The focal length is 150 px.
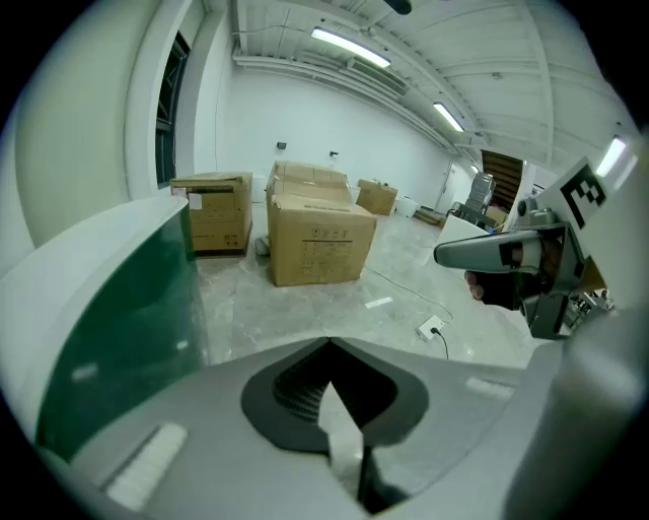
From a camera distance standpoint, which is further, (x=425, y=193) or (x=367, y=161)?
(x=425, y=193)

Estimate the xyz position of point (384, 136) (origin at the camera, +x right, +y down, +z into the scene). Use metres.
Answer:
(1.323, -2.799, 2.719)

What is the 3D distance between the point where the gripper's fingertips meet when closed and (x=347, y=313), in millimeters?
708

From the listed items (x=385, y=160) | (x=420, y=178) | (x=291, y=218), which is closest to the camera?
(x=291, y=218)

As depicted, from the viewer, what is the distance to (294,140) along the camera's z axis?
2319mm

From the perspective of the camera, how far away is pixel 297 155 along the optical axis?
250.3cm

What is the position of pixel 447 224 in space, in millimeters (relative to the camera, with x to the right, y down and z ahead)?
(1404, -428, 1460)

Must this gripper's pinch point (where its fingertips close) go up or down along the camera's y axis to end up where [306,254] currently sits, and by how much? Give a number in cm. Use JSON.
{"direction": "up", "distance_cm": 9.3}

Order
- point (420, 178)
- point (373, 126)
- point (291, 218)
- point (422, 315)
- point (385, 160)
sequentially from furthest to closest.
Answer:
1. point (420, 178)
2. point (385, 160)
3. point (373, 126)
4. point (422, 315)
5. point (291, 218)

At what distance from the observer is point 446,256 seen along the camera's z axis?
138 mm

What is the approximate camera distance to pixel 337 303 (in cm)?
82.5

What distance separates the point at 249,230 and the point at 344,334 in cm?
113.4

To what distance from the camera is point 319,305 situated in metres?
0.793

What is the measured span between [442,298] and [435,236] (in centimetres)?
237.7

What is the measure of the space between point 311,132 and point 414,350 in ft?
11.035

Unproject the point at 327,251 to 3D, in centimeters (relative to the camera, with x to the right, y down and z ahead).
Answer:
(0.9, -5.7, 79.9)

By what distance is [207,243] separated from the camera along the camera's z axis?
0.871 m

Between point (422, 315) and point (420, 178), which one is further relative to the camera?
point (420, 178)

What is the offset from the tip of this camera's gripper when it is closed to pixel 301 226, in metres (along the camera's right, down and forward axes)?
(-0.115, -0.213, 0.569)

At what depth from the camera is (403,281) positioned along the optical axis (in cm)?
111.4

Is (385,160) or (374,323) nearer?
(374,323)

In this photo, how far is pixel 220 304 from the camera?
0.660 metres

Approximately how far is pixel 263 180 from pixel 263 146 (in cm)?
76.7

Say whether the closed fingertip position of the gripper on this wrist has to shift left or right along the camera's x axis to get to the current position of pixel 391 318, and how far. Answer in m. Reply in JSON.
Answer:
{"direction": "right", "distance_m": 0.365}

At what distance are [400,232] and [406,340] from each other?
2028mm

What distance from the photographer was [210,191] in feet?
2.302

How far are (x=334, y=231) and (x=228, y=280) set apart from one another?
2.175ft
